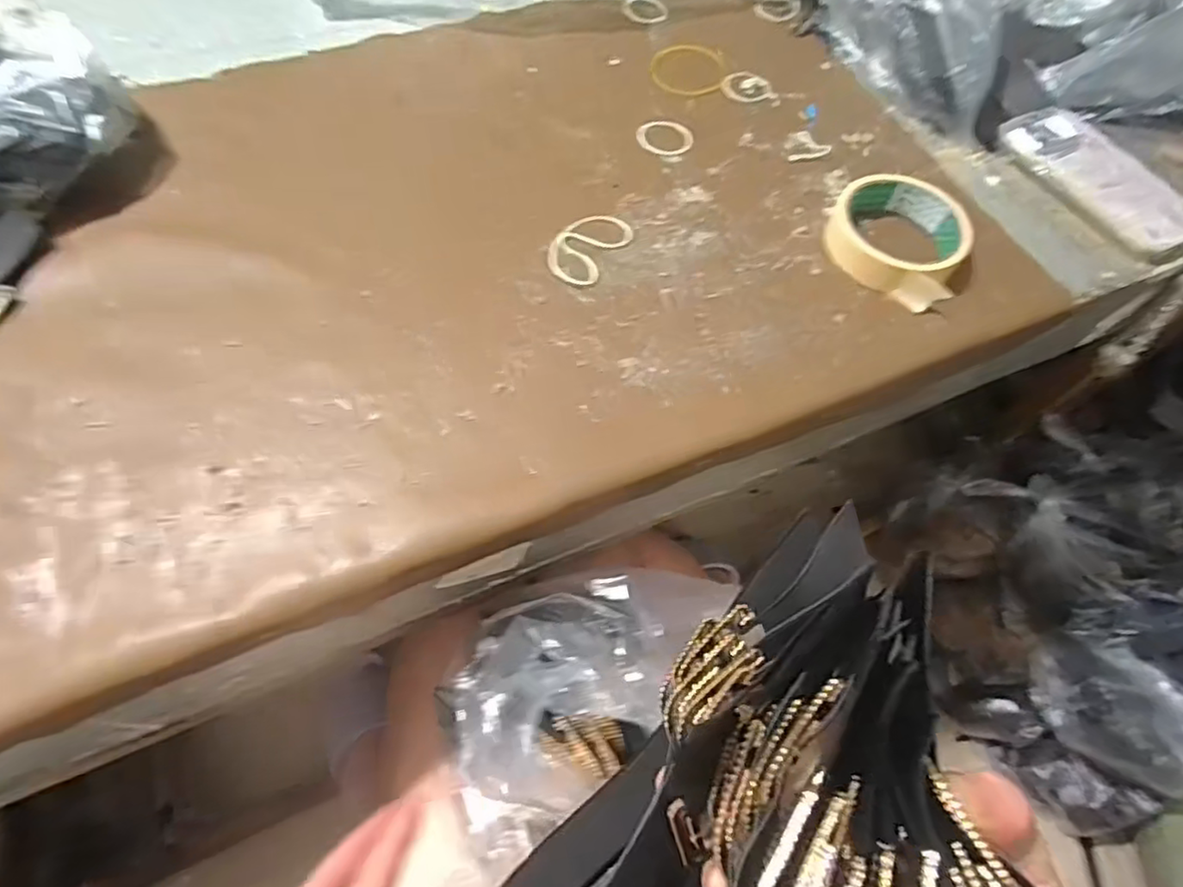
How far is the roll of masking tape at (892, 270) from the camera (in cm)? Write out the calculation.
Endpoints: (835, 200), (960, 267)
Physical size ≈ 9.9 cm
Size in pixels = √((960 − 835)² + (267 − 200)²) = 142 px
Focal length ≈ 640 px
Depth = focal length × physical size / size in pixels = 640 × 9.9 / 142 = 44.6 cm
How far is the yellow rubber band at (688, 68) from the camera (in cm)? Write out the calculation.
Endpoints: (649, 71), (727, 71)
Physical size ≈ 6.9 cm
Size in pixels = 727 − 649 = 78 px
Depth = focal length × physical size / size in pixels = 640 × 6.9 / 78 = 56.6 cm
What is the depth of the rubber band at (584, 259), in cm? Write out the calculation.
Endpoints: (614, 216), (560, 280)
Physical size ≈ 5.8 cm
Size in pixels = √((614 − 560)² + (280 − 216)²) = 84 px
Depth = focal length × physical size / size in pixels = 640 × 5.8 / 84 = 44.2 cm
